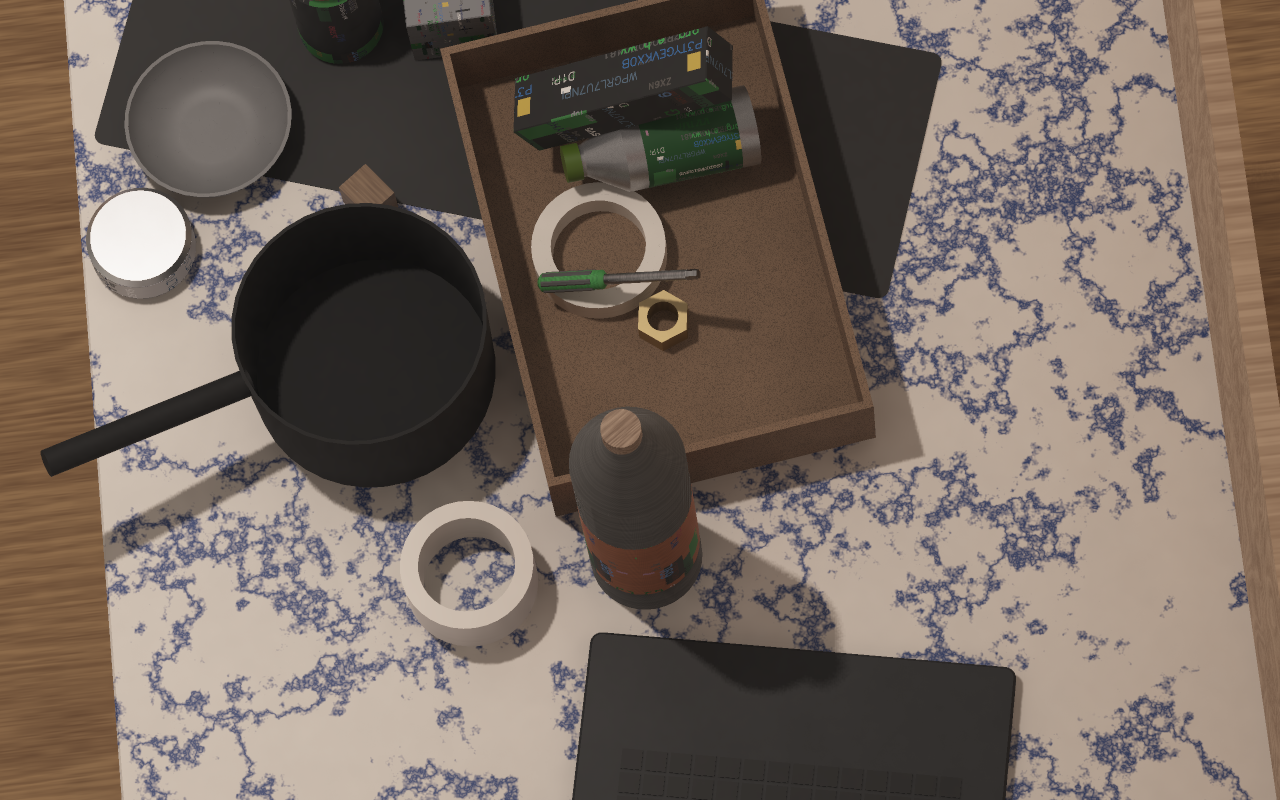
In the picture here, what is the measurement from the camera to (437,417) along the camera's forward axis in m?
4.387

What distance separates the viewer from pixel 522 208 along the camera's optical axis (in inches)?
179.36

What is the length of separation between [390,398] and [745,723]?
39.3cm

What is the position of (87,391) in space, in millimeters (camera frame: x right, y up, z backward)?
(-539, 8, -5541)

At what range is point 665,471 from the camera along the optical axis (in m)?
4.213

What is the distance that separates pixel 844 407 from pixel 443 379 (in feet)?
1.091

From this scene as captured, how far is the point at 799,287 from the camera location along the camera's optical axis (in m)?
4.519

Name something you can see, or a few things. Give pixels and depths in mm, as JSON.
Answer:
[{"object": "screwdriver", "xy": [605, 279], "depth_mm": 4469}]

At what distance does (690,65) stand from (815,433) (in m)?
0.303

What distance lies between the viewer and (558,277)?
4.486 meters

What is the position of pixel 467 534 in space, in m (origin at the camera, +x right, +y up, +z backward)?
(-0.136, -0.106, -4.465)

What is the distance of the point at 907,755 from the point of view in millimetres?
4379

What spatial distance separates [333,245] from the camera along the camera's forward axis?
4509 mm

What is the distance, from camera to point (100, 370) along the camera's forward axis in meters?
4.537

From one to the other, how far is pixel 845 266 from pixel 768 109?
14.8 cm
